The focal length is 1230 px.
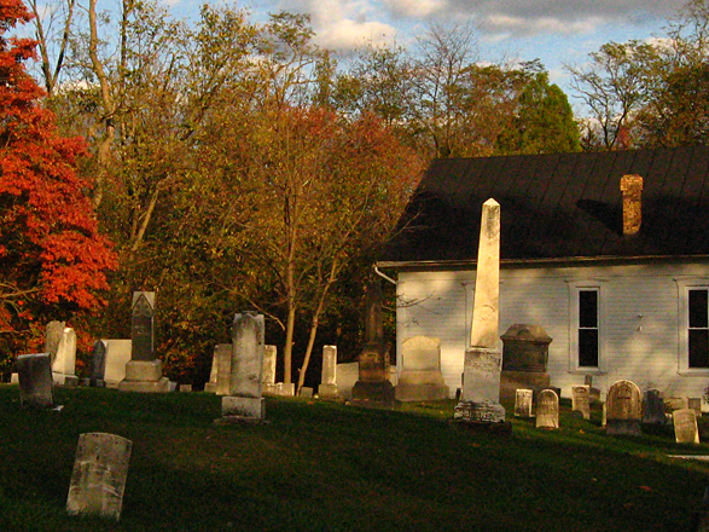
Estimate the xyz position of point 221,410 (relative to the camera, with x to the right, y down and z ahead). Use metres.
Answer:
(-1.63, 1.77, 15.06)

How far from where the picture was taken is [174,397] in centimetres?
1829

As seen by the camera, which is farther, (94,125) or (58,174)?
(94,125)

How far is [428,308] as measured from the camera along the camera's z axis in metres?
33.4

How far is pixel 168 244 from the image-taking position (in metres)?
36.6

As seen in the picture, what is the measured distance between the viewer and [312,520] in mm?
9815

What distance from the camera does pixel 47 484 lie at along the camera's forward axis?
10.1 metres

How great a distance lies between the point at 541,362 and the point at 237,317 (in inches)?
542

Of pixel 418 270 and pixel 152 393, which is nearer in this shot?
pixel 152 393

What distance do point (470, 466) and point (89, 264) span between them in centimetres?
1781

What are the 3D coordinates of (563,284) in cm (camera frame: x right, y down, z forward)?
(547, 49, 3237)

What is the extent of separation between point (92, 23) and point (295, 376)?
13.5m

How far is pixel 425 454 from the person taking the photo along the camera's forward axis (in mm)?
13909

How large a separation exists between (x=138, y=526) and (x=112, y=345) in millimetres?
18512

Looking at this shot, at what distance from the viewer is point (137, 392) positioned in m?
19.7

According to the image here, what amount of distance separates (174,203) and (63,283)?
933cm

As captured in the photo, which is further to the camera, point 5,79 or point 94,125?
point 94,125

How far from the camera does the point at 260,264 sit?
34.2 metres

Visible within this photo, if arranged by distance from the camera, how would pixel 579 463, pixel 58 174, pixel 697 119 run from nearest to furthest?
pixel 579 463
pixel 58 174
pixel 697 119

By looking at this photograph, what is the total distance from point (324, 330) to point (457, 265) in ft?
24.2

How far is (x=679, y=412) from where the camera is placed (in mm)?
19448

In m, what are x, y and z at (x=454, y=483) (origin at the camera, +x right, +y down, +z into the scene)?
(1.01, 2.19, 12.44)

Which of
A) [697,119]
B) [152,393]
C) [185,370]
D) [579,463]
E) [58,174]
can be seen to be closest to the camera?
[579,463]
